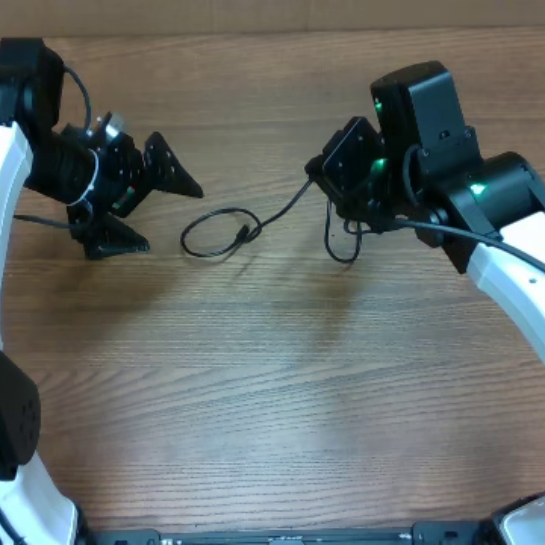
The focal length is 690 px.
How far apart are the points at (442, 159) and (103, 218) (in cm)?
36.7
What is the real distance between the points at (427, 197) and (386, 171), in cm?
9.6
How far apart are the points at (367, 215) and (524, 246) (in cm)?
21.1
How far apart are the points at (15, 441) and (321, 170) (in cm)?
34.6
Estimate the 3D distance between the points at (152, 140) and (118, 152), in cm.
3.4
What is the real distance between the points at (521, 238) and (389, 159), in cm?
16.3
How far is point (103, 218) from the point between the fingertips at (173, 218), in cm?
7.4
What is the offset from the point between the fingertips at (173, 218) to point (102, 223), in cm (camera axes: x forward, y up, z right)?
0.0, -0.5, -7.6
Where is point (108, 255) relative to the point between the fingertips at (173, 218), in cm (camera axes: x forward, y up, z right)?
-2.5, -4.0, -6.5
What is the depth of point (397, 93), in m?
0.535
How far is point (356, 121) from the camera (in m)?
0.639
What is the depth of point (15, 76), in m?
0.530
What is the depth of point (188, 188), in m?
0.690
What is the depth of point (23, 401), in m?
0.496
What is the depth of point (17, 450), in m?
0.484
